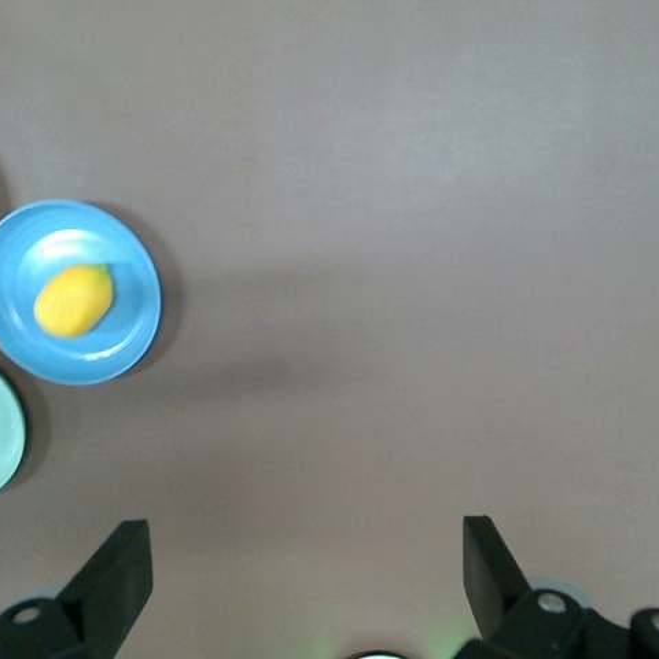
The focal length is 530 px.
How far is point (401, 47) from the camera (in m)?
0.530
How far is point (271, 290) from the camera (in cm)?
59.1
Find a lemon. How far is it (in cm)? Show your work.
Position in the image: (73, 301)
Edges: (44, 330), (107, 268)
Span in pixels = √((107 − 44)² + (330 − 268)²) = 88 px
Actual span ≈ 8.8 cm
Distance = focal length × actual span / span in pixels = 530 × 8.8 / 88 = 53.0 cm
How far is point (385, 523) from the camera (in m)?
0.654
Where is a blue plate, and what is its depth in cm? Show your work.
Position in the image: (55, 234)
Edges: (6, 354), (130, 230)
Span in pixels = √((130 − 6)² + (354 − 230)²) = 175 px
Actual span ≈ 19.9 cm
Distance = focal length × actual span / span in pixels = 530 × 19.9 / 175 = 60.3 cm
